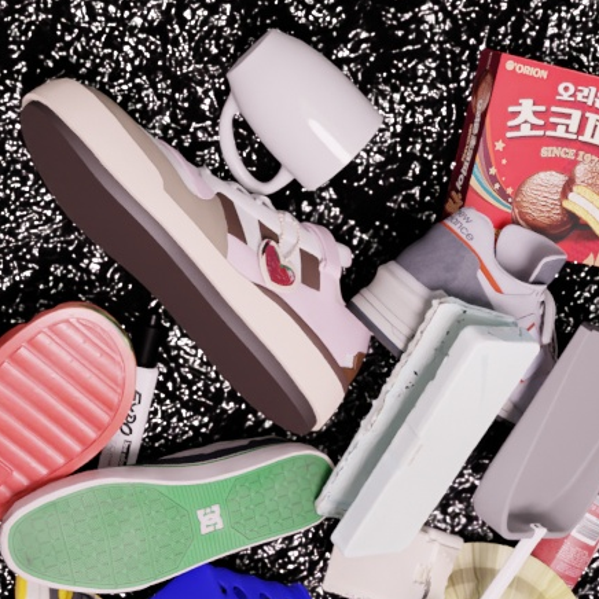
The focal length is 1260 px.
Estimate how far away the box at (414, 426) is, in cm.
85.6
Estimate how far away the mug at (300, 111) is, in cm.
84.1
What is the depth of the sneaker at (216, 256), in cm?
84.2
